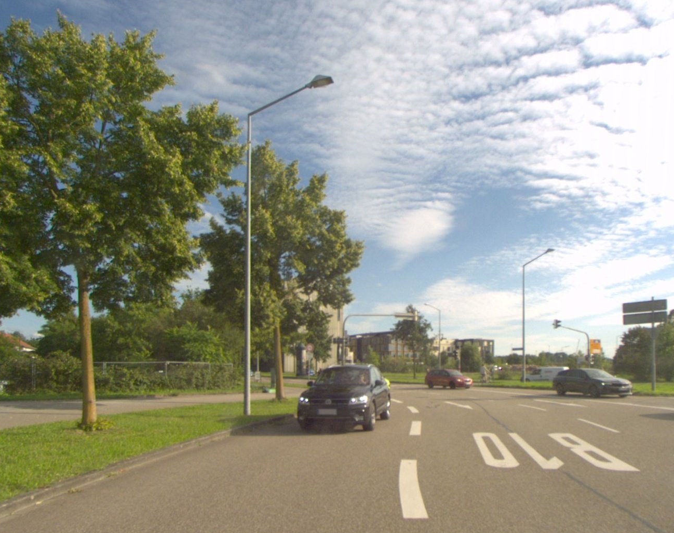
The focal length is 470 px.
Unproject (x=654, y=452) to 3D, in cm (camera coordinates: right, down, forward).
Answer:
(589, 340, 814)

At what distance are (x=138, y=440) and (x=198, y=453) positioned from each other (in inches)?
63.4

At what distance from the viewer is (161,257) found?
11.2 meters

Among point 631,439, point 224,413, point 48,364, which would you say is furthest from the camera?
point 48,364

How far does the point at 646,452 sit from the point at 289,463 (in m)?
6.66

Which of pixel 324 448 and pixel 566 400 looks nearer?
pixel 324 448

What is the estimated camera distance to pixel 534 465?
729 centimetres

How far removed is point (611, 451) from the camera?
27.4 ft

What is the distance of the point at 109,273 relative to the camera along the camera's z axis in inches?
420

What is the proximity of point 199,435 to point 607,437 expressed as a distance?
9.30 meters

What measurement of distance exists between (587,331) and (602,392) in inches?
1079

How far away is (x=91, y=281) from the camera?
1192cm

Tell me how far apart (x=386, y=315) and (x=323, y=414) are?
23.7 m

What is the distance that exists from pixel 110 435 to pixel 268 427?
4.24 m

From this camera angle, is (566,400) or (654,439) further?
(566,400)

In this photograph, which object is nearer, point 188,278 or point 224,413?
point 188,278

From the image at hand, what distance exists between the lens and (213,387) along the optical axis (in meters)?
30.2

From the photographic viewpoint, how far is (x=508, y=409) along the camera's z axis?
56.5 ft

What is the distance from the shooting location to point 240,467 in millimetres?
7514

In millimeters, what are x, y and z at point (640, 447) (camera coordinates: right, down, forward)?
(6114, 3573, 8864)

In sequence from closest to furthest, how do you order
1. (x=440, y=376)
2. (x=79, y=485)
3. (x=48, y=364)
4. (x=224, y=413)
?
(x=79, y=485), (x=224, y=413), (x=48, y=364), (x=440, y=376)

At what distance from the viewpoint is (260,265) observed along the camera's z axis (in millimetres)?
18362

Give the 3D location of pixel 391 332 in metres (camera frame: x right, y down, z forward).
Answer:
(8.18, 9.90, 70.08)
